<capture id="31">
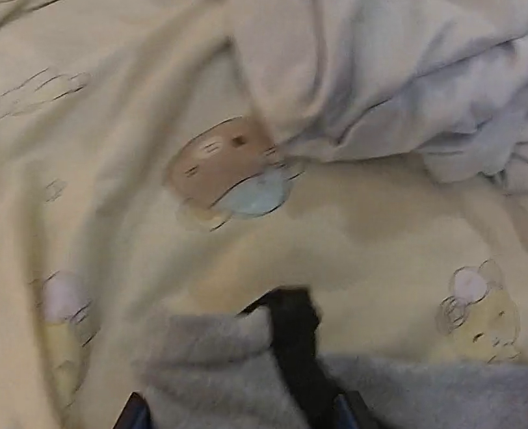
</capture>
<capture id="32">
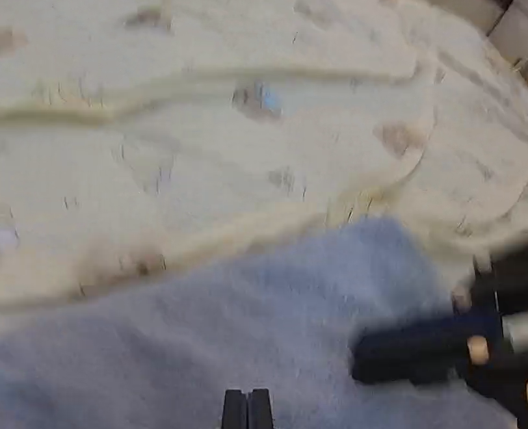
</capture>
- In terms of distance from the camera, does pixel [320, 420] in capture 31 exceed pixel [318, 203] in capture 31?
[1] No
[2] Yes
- 1
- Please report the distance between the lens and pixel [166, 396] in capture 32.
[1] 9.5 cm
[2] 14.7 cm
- 2
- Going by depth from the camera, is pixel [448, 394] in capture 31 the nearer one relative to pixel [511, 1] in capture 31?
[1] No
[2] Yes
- 2
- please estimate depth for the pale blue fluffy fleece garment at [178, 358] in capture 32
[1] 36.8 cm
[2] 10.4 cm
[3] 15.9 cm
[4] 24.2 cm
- 3
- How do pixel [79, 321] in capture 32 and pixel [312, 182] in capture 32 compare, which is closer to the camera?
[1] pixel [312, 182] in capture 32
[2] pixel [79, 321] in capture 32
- 2
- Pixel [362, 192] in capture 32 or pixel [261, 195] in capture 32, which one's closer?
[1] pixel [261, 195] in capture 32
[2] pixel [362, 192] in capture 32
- 1
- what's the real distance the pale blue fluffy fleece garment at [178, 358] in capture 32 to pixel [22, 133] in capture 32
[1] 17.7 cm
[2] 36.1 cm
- 1
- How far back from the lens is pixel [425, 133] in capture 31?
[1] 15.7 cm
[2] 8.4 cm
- 1
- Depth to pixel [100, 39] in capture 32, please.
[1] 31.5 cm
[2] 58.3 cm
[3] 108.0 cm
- 1
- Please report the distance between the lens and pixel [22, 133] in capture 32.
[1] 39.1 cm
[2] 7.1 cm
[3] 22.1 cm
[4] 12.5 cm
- 3
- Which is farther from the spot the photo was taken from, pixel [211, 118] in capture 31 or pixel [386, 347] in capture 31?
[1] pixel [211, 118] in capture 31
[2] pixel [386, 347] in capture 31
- 1
